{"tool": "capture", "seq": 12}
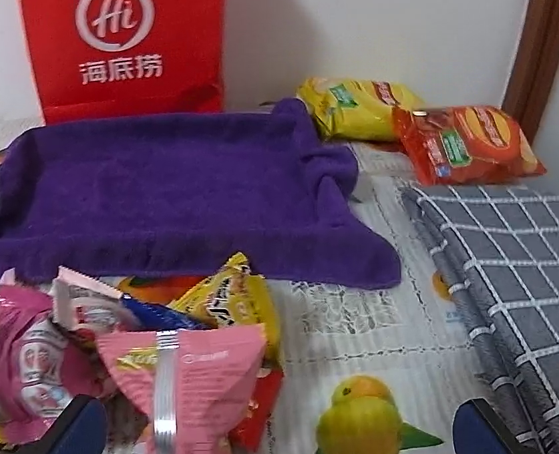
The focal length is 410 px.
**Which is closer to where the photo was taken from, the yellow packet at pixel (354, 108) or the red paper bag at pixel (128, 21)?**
Checking the yellow packet at pixel (354, 108) against the red paper bag at pixel (128, 21), the one with less depth is the red paper bag.

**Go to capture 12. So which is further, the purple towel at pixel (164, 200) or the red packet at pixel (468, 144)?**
Given the purple towel at pixel (164, 200) and the red packet at pixel (468, 144), the farther one from the lens is the red packet.

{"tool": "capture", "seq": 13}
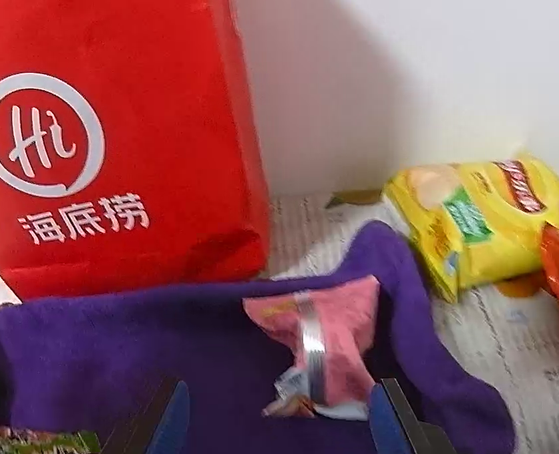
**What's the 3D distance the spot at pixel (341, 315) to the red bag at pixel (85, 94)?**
From the spot at pixel (341, 315) to the red bag at pixel (85, 94) it is 178 mm.

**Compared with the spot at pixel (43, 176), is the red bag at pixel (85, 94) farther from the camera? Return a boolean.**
false

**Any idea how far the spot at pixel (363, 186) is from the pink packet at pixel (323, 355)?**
From the spot at pixel (363, 186) to the pink packet at pixel (323, 355) it is 223 mm.

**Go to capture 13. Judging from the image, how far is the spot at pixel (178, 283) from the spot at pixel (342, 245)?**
A straight line from the spot at pixel (178, 283) to the spot at pixel (342, 245) would be 134 mm long.

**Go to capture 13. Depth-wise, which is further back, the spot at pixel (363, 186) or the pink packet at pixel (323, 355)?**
Of the spot at pixel (363, 186) and the pink packet at pixel (323, 355), the one farther from the camera is the spot at pixel (363, 186).

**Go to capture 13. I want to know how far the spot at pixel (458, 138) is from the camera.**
The distance between the camera and the spot at pixel (458, 138) comes out to 357 mm.

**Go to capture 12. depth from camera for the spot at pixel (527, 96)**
The distance between the camera and the spot at pixel (527, 96) comes out to 570 mm.

